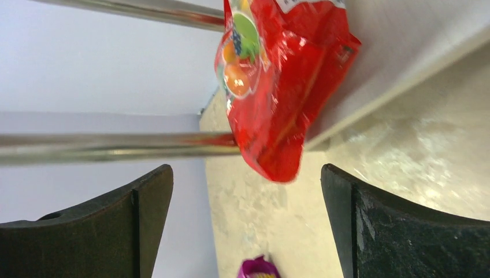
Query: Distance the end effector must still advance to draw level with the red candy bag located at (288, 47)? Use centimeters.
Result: Looks like 3.4 cm.
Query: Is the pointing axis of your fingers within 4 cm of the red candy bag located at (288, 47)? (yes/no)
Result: no
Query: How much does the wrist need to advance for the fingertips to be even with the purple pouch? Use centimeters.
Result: Close to 1.4 cm.
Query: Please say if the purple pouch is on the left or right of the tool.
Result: I'd say right.
